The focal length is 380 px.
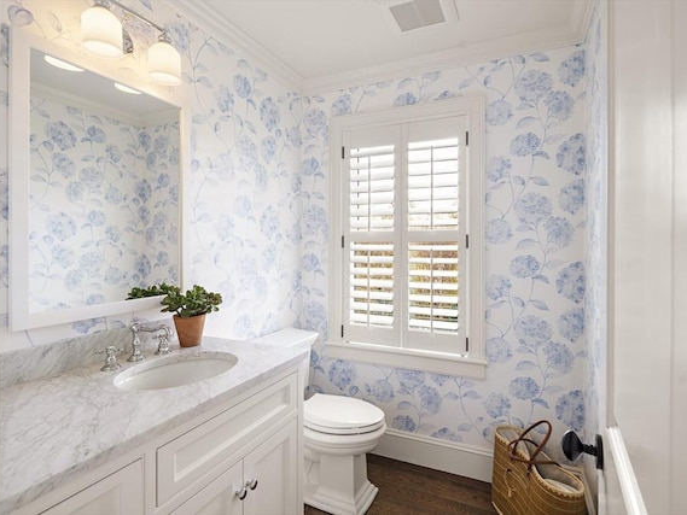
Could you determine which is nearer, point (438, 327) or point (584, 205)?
point (584, 205)

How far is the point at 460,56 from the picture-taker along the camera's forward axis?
7.15 feet

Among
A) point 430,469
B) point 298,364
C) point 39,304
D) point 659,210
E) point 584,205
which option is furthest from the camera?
point 430,469

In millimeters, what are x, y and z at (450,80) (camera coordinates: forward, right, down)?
(2235, 638, -1051)

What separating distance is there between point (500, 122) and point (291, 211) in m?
1.40

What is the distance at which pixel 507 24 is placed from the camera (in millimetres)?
1933

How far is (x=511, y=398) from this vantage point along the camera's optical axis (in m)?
2.10

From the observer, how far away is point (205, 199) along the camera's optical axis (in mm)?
1904

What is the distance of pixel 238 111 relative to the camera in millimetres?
2111

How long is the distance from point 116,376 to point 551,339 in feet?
6.56

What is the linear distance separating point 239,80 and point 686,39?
2.14 metres

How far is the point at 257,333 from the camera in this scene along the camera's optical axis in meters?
2.27

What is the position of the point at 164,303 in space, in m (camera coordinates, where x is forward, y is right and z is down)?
(1.61, -0.75, 0.19)

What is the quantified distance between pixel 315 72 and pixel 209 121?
37.0 inches

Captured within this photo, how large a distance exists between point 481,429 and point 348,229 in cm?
145

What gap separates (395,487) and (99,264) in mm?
1849

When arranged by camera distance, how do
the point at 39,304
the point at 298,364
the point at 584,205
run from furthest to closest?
the point at 584,205 → the point at 298,364 → the point at 39,304

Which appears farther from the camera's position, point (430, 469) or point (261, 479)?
point (430, 469)

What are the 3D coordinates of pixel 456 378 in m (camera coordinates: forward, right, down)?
(2.22, 0.67, 0.71)

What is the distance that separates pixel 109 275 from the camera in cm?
148

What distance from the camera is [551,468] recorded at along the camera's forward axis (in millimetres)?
1825

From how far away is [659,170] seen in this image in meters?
0.41
